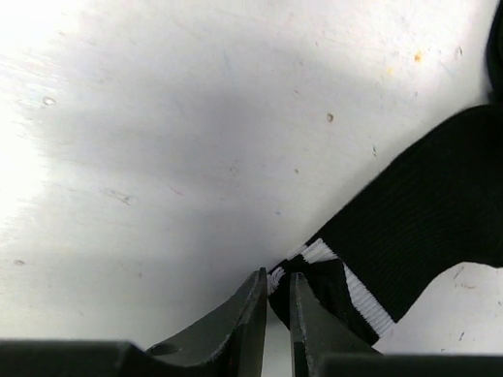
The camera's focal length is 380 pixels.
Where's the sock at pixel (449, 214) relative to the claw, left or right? right
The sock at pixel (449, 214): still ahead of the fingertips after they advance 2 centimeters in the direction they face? yes
